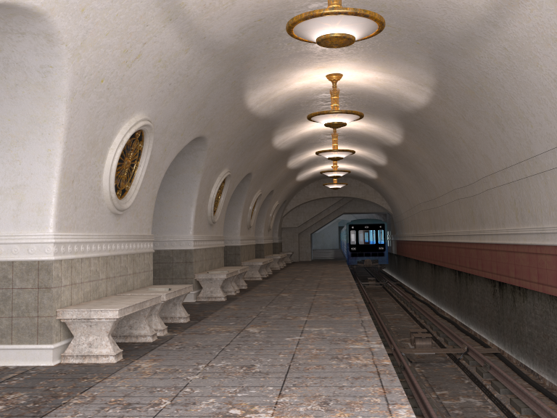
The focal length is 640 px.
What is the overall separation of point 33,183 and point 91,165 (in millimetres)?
790

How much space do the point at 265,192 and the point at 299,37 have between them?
14.4 m

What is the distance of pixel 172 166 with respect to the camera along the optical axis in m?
11.8

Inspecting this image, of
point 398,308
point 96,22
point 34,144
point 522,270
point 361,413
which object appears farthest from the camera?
point 398,308

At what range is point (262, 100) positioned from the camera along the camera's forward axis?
38.2 feet

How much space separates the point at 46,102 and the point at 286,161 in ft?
46.6

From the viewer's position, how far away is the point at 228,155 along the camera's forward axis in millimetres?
13143

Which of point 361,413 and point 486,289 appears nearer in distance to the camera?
point 361,413

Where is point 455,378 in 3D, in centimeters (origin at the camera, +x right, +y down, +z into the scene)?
(283, 270, 1035)

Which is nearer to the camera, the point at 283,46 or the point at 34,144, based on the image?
the point at 34,144

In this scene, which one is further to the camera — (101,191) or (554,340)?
(554,340)

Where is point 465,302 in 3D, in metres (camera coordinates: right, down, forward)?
(4.42, 2.19, 15.18)

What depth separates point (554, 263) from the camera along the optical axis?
8.63m

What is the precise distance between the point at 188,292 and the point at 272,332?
5.25ft

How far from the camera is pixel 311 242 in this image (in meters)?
34.2

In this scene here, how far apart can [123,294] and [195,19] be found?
3345mm

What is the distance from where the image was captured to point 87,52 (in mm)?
5696

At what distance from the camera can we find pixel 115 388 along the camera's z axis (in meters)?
5.05

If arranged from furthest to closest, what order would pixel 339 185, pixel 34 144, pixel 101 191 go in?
pixel 339 185 → pixel 101 191 → pixel 34 144

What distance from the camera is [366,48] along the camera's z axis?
9.67 m

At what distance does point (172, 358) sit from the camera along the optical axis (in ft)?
20.5

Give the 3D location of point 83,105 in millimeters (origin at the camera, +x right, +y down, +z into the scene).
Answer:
(-1872, -991, 6154)

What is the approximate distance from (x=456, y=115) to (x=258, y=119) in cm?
391
